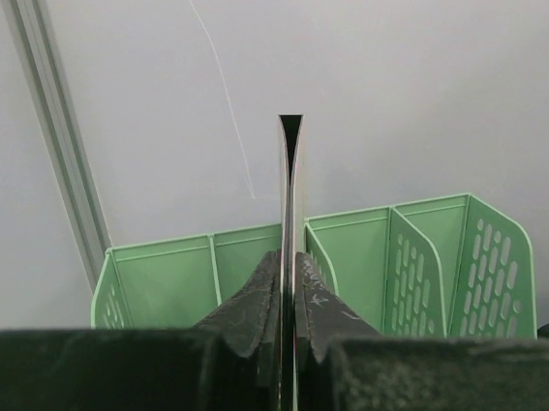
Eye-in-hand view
which farther the spot at pixel x=507, y=254 vs the spot at pixel x=334, y=141: The spot at pixel x=334, y=141
depth reading for the spot at pixel x=311, y=26: 16.4 inches
range to the spot at pixel x=497, y=313: 14.3 inches
measured depth of the spot at pixel x=128, y=132: 20.2 inches
the spot at pixel x=353, y=296 range from camera: 15.8 inches
